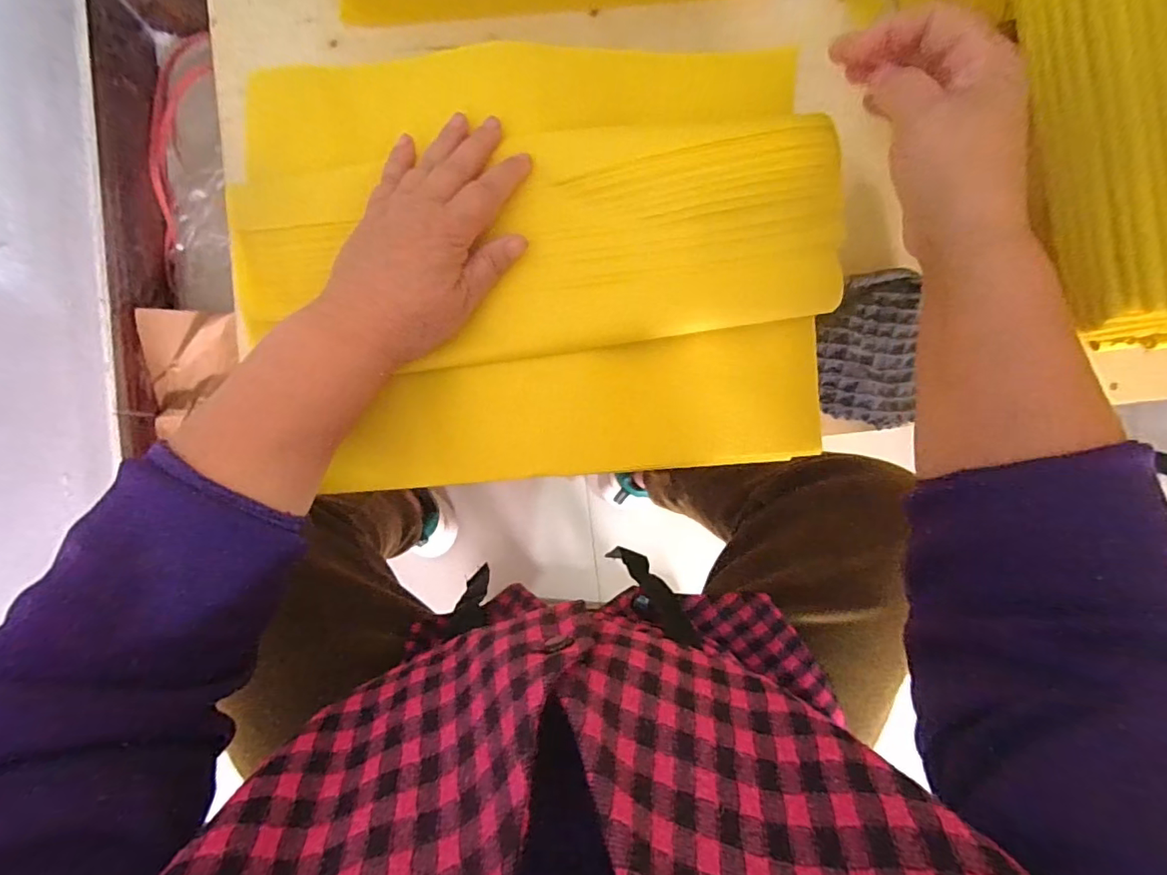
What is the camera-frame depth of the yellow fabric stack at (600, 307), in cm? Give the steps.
Edge pixels: (232, 265), (839, 265)
Real span parallel to the image plane ≈ 36.8 cm
Span in pixels = 839 − 232 = 607 px
Focal length ≈ 510 px
Distance = focal length × real span ÷ span in pixels = 510 × 36.8 ÷ 607 = 30.9 cm
